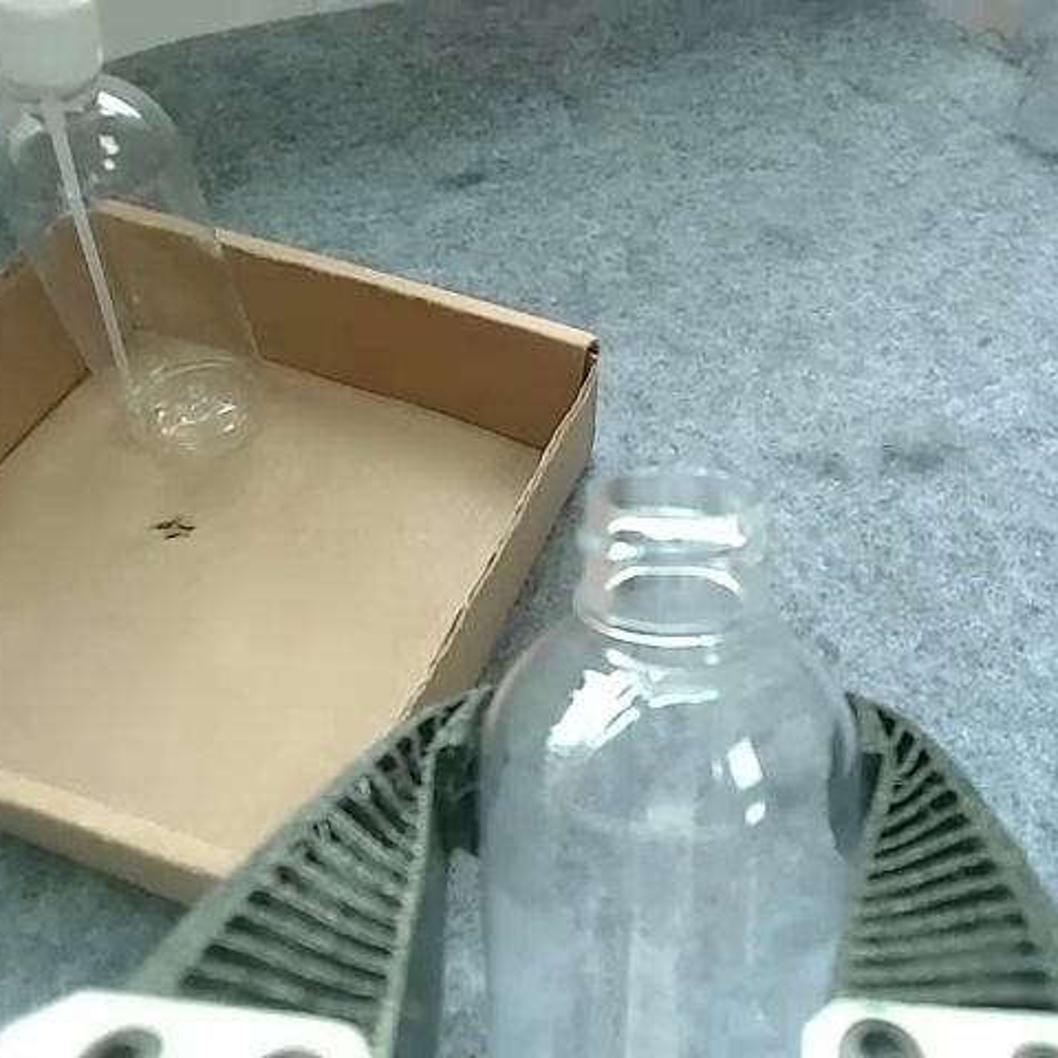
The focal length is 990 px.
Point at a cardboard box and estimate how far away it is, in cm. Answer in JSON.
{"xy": [128, 693], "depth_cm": 23.3}
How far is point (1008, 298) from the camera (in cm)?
33.7
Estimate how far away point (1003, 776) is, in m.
0.232
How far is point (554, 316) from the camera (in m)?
0.321
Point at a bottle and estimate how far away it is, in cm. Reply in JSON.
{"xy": [89, 175], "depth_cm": 21.5}
